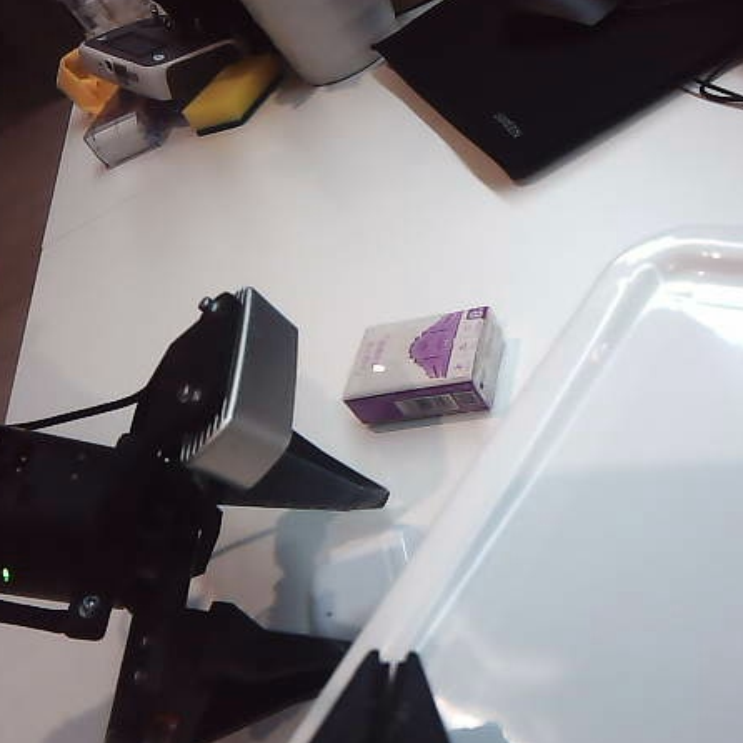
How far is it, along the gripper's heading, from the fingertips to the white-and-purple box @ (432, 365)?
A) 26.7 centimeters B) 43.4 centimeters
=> A) 26.7 centimeters
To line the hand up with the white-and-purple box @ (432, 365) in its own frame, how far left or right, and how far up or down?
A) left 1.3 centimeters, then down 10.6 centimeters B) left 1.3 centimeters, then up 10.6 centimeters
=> A) left 1.3 centimeters, then down 10.6 centimeters
